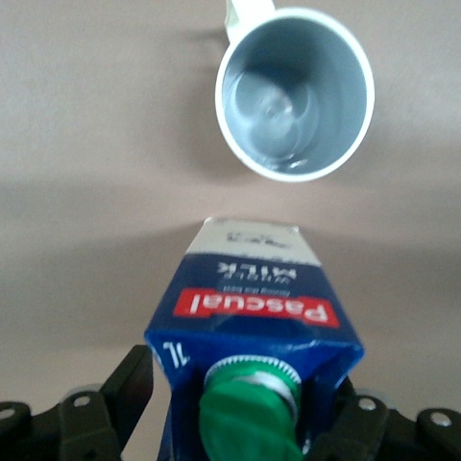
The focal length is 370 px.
I want to know the distance between the gripper fingertips and the green cap seen at (250, 402). Answer in centimeters. 5.4
I want to know how far the cup seen at (295, 93) is from the camera. Answer in centimeters. 27.2
Is the cup seen at (295, 93) positioned to the left or right of the gripper in this frame? right
